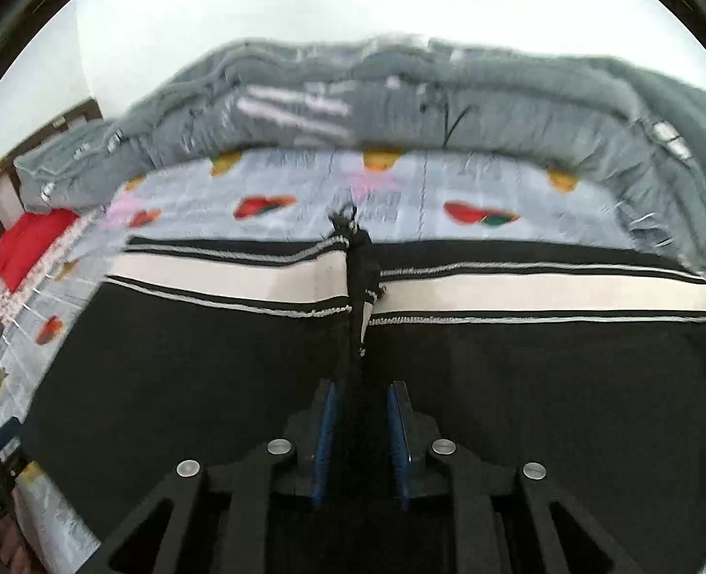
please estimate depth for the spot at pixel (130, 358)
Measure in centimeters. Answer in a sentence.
The camera sees the spot at pixel (130, 358) at a depth of 17.1 cm.

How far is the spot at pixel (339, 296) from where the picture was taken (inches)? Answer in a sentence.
Measured from the camera, the spot at pixel (339, 296) is 6.5 in away.

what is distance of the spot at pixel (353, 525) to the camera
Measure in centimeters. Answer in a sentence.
The spot at pixel (353, 525) has a depth from the camera of 10.0 cm.

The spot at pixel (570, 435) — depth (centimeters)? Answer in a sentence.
The camera is separated from the spot at pixel (570, 435) by 10.9 cm.

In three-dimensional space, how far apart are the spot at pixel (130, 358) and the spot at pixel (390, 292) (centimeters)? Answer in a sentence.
The spot at pixel (130, 358) and the spot at pixel (390, 292) are 19.5 cm apart.

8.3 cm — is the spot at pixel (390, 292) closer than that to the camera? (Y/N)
N.

